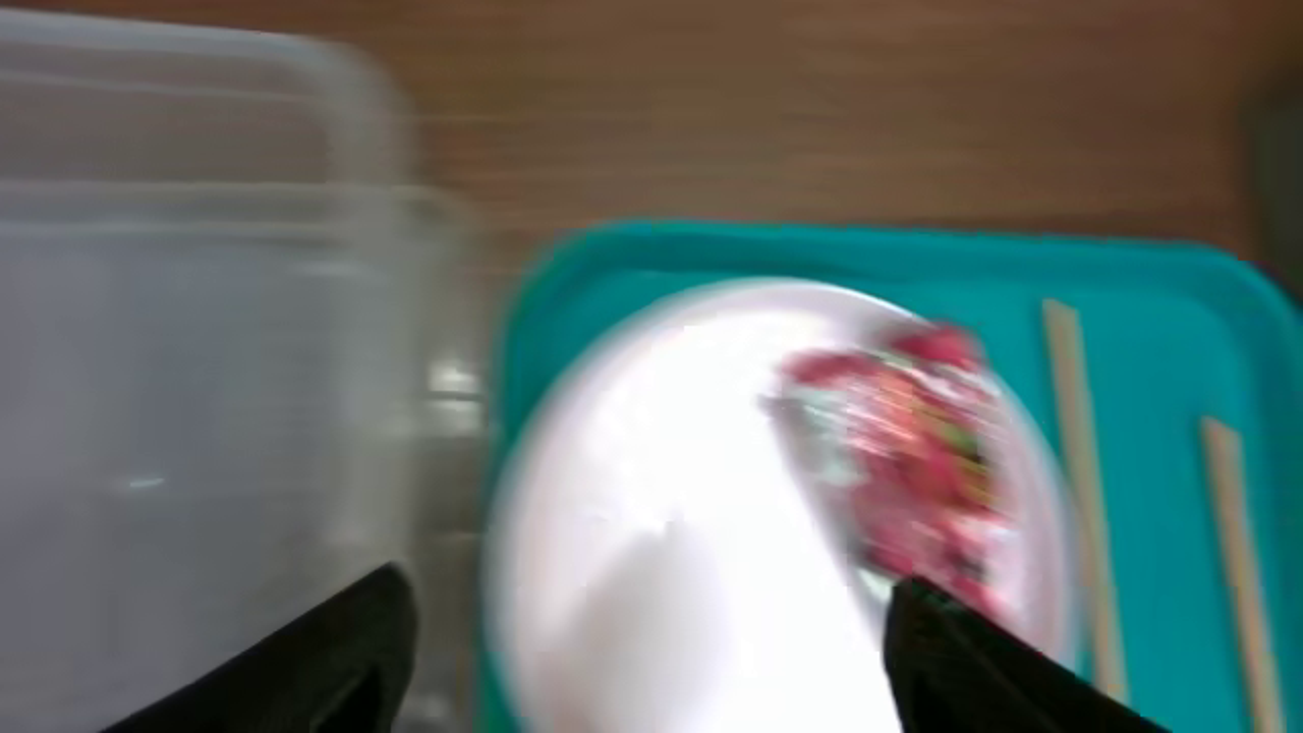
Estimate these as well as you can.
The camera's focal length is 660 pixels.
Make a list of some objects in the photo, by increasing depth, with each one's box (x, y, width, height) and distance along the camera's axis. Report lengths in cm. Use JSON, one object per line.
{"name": "red candy wrapper", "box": [784, 326, 226, 289], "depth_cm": 21.9}
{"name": "white plate", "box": [487, 279, 586, 454], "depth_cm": 22.1}
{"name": "clear plastic container", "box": [0, 12, 448, 719], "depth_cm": 22.6}
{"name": "wooden chopstick", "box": [1201, 417, 84, 316], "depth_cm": 25.1}
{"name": "wooden chopstick", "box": [1042, 299, 86, 403], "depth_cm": 25.5}
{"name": "teal tray", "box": [497, 222, 806, 511], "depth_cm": 25.9}

